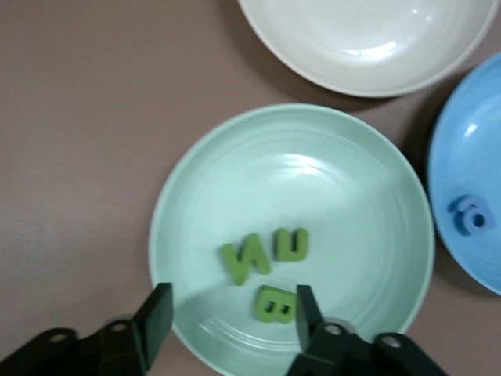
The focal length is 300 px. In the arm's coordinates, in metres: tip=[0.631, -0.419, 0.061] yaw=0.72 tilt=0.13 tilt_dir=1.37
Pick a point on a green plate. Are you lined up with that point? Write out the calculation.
Green plate: pixel (291, 168)
Spot straight below the gripper: (231, 277)
Gap right in the image ≈ 0.047 m
Gap up in the image ≈ 0.079 m
Image right, in the arm's axes = (cos(yaw), sin(yaw)) = (cos(0.72), sin(0.72)) = (0.752, 0.659)
Image up, in the arm's axes = (-sin(yaw), cos(yaw)) = (-0.659, 0.752)
Move = gap right * image right + gap up * image up = 0.047 * (0.752, 0.659) + 0.079 * (-0.659, 0.752) = (-0.017, 0.090) m
Goal = tip + move = (0.631, -0.419) + (-0.017, 0.090) = (0.614, -0.329) m
Length of the move = sqrt((-0.017)^2 + 0.090^2) = 0.092 m
Lined up (within 0.02 m)? 0.092 >= 0.02, so no
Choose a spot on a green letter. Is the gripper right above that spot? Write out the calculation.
Green letter: pixel (253, 252)
Spot straight below the gripper: (231, 277)
Gap right in the image ≈ 0.017 m
Gap up in the image ≈ 0.017 m
Image right, in the arm's axes = (cos(yaw), sin(yaw)) = (cos(0.72), sin(0.72)) = (0.752, 0.659)
Image up, in the arm's axes = (-sin(yaw), cos(yaw)) = (-0.659, 0.752)
Move = gap right * image right + gap up * image up = 0.017 * (0.752, 0.659) + 0.017 * (-0.659, 0.752) = (0.002, 0.024) m
Goal = tip + move = (0.631, -0.419) + (0.002, 0.024) = (0.633, -0.395) m
Length of the move = sqrt(0.002^2 + 0.024^2) = 0.024 m
Lined up (within 0.02 m)? 0.024 >= 0.02, so no
